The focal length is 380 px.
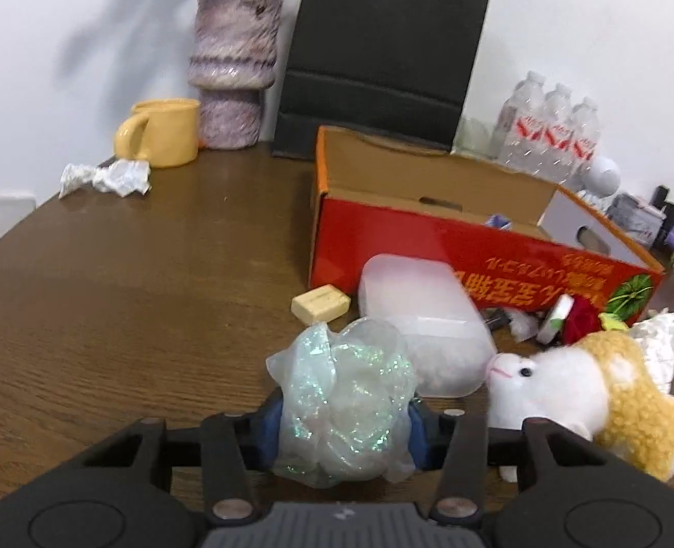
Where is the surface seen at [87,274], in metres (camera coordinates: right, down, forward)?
(-0.187, -0.003, 0.244)

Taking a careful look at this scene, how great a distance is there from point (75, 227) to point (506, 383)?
0.36 meters

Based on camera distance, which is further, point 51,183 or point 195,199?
point 51,183

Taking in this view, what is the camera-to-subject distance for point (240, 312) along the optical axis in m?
0.24

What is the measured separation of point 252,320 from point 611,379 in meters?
0.21

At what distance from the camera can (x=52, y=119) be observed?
0.58 meters

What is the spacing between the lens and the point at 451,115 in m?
0.50

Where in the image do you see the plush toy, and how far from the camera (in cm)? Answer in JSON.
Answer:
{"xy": [584, 385], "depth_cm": 15.5}

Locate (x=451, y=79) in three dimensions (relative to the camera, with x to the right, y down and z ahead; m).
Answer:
(0.158, -0.276, 0.474)

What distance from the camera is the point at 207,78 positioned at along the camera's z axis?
46.4cm

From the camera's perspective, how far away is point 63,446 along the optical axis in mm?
133

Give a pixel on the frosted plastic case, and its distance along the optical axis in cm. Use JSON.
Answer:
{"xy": [425, 324], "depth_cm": 18.7}

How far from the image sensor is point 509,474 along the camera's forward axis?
155 millimetres

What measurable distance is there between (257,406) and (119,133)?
1.210 ft

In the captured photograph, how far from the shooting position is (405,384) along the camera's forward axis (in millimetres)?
131

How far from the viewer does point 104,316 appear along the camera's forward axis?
0.21 meters

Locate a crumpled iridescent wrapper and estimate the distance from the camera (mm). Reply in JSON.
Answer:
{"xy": [343, 400], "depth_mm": 126}

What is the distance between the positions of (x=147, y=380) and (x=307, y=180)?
0.34 metres

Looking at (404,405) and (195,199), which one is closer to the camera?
(404,405)

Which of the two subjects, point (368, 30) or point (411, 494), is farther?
point (368, 30)
